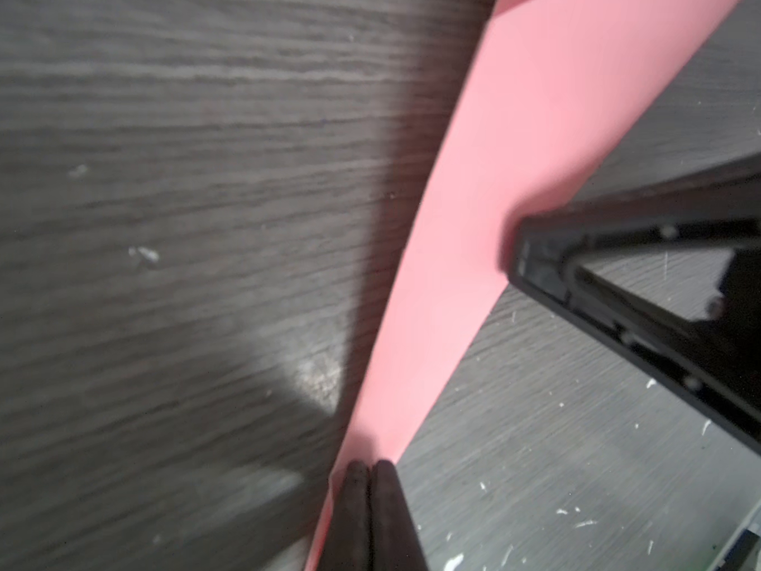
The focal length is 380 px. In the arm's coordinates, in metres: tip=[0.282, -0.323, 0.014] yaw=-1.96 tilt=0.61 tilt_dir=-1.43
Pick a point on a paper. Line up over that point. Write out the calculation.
Paper: at (600, 23)
Spot straight below the gripper: (353, 478)
Error right in the image ≈ 0.051 m
Error up in the image ≈ 0.104 m
Image right, in the arm's axes = (cos(yaw), sin(yaw)) = (cos(-1.96), sin(-1.96)) = (-0.379, -0.925)
Image up, in the arm's axes = (-sin(yaw), cos(yaw)) = (0.925, -0.379)
Move = error right × image right + error up × image up = 0.051 × (-0.379, -0.925) + 0.104 × (0.925, -0.379) = (0.077, -0.087) m
Target = tip + move = (0.282, -0.323) + (0.077, -0.087) = (0.359, -0.410) m
Distance to move = √(0.077² + (-0.087)²) = 0.116 m
Lined up before moving (within 0.02 m)? 0.116 ≥ 0.02, so no
